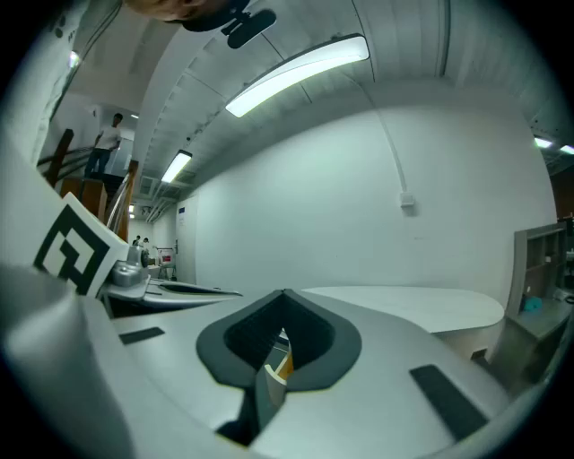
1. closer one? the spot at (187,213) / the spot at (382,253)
The spot at (382,253), by the look of it.
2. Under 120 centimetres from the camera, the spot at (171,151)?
No
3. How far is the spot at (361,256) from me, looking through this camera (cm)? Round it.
Close to 87 centimetres.
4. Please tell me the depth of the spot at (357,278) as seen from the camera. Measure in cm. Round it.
That's 87 centimetres.
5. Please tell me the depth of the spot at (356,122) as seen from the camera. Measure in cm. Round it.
The camera is 92 centimetres from the spot at (356,122).
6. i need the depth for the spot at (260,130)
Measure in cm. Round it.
Its depth is about 155 centimetres.
